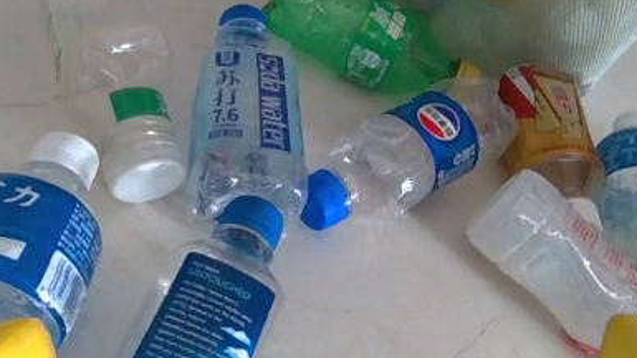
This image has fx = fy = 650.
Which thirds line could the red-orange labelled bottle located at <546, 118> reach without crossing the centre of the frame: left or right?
right
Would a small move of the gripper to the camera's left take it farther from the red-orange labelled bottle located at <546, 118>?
yes
